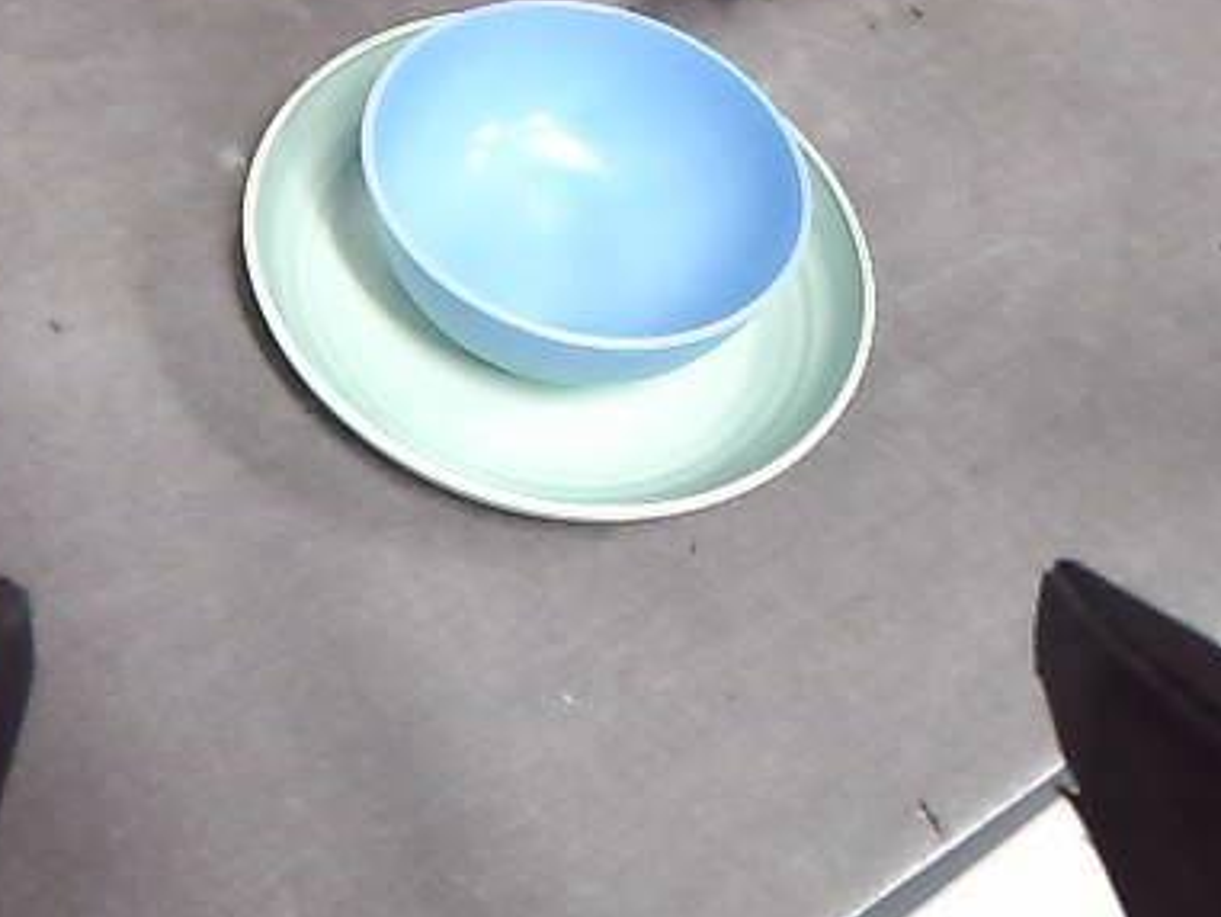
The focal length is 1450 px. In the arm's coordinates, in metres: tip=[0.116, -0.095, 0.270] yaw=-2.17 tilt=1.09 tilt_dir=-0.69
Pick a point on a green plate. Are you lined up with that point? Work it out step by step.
Green plate: at (331, 264)
Going straight down, the gripper lands: below the picture
Offset right in the picture ≈ -0.028 m
Offset up in the picture ≈ 0.243 m
Picture right, in the arm's axes = (cos(yaw), sin(yaw)) = (cos(-2.17), sin(-2.17)) = (-0.564, -0.826)
Picture up, in the arm's axes = (-sin(yaw), cos(yaw)) = (0.826, -0.564)
Move = offset right × picture right + offset up × picture up = -0.028 × (-0.564, -0.826) + 0.243 × (0.826, -0.564) = (0.217, -0.114) m
Goal = tip + move = (0.116, -0.095) + (0.217, -0.114) = (0.333, -0.209) m
Distance to move = √(0.217² + (-0.114)²) = 0.245 m
Lined up (within 0.02 m)? 0.245 ≥ 0.02, so no
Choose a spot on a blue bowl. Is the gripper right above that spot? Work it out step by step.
Blue bowl: at (581, 177)
Going straight down, the gripper lands: below the picture
Offset right in the picture ≈ 0.053 m
Offset up in the picture ≈ 0.289 m
Picture right, in the arm's axes = (cos(yaw), sin(yaw)) = (cos(-2.17), sin(-2.17)) = (-0.564, -0.826)
Picture up, in the arm's axes = (-sin(yaw), cos(yaw)) = (0.826, -0.564)
Move = offset right × picture right + offset up × picture up = 0.053 × (-0.564, -0.826) + 0.289 × (0.826, -0.564) = (0.209, -0.207) m
Goal = tip + move = (0.116, -0.095) + (0.209, -0.207) = (0.325, -0.302) m
Distance to move = √(0.209² + (-0.207)²) = 0.294 m
Lined up (within 0.02 m)? 0.294 ≥ 0.02, so no
